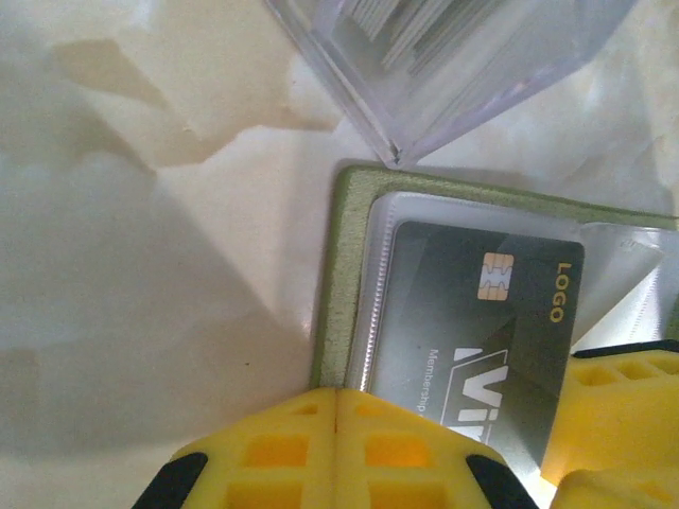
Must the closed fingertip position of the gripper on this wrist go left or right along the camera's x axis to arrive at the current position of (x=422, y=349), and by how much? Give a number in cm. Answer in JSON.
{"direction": "right", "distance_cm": 1.9}

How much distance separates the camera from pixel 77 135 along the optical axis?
0.201 ft

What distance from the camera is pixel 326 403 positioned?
0.268 ft

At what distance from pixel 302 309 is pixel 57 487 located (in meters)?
0.05

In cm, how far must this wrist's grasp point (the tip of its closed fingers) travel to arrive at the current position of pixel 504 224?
5.7

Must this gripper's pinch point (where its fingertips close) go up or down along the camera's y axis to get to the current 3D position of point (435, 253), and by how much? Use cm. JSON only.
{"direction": "up", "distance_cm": 3.5}

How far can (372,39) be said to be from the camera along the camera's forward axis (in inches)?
2.64

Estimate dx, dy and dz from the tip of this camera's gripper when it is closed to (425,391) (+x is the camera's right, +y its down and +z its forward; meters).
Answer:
(0.021, -0.004, 0.001)

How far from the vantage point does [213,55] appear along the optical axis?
68mm

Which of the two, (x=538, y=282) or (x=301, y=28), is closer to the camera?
(x=301, y=28)

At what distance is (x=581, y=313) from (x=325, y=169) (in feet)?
0.34

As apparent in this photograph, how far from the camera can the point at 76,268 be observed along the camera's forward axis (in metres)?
0.07

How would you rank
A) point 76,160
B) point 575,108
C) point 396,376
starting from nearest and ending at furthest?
1. point 76,160
2. point 396,376
3. point 575,108

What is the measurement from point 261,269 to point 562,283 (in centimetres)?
7.5

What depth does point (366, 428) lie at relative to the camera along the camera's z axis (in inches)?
2.81

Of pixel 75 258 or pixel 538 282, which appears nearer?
pixel 75 258

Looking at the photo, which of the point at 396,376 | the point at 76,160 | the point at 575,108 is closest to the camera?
the point at 76,160

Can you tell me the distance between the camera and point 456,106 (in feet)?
0.22

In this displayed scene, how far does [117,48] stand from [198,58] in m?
0.01

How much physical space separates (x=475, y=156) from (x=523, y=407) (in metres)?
0.07

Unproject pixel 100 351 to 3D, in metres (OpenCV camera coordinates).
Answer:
(-0.039, 0.016, 0.069)

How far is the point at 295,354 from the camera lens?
0.290 ft

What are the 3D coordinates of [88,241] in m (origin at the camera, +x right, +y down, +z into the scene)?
(-0.038, -0.003, 0.065)

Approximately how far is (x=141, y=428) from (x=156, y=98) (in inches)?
2.28

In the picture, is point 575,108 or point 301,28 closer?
point 301,28

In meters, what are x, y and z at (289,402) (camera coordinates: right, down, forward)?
(-0.009, 0.028, 0.082)

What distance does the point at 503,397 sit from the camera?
105 millimetres
